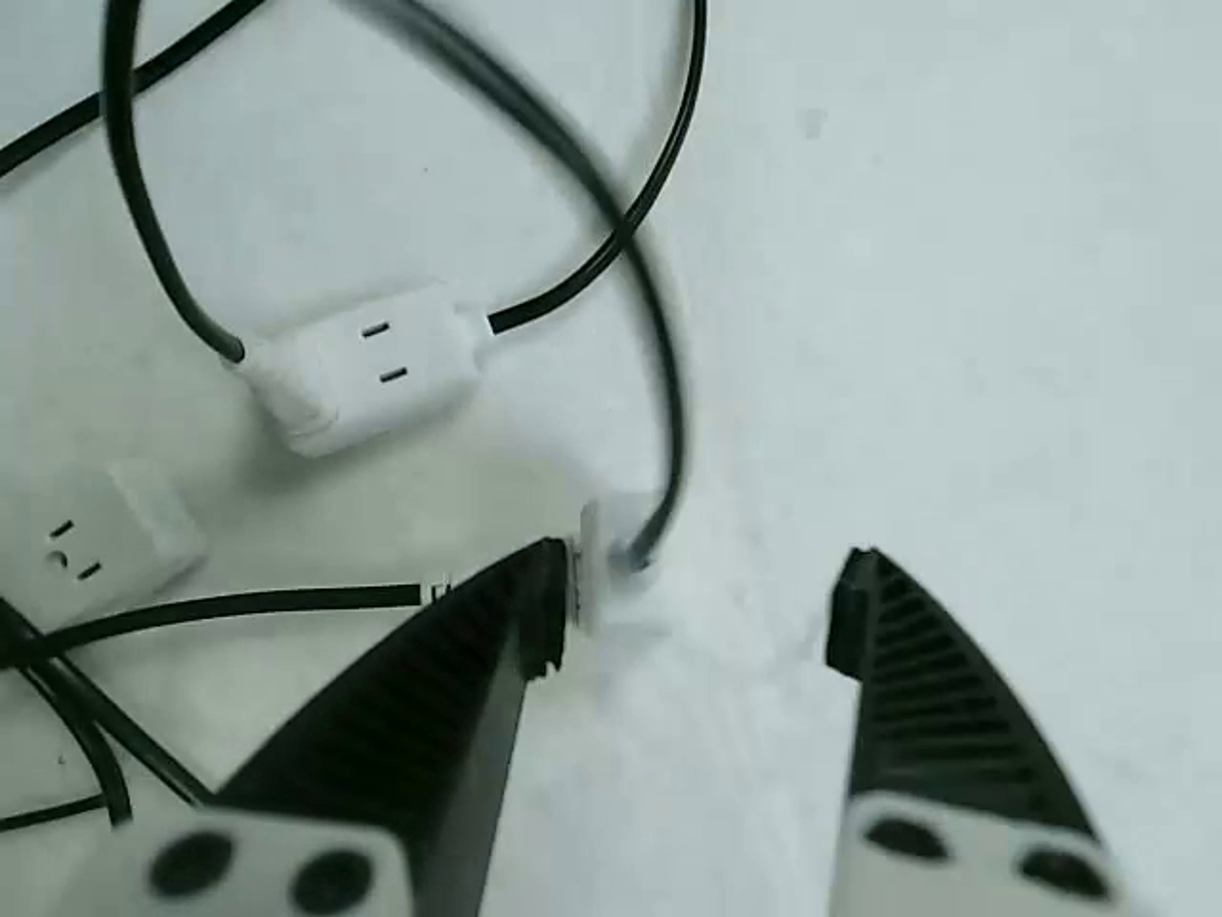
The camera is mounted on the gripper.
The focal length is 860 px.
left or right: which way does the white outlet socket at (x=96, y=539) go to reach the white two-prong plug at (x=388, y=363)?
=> Right.
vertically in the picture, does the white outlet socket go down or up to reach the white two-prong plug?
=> Up.
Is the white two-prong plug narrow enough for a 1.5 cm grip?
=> No.
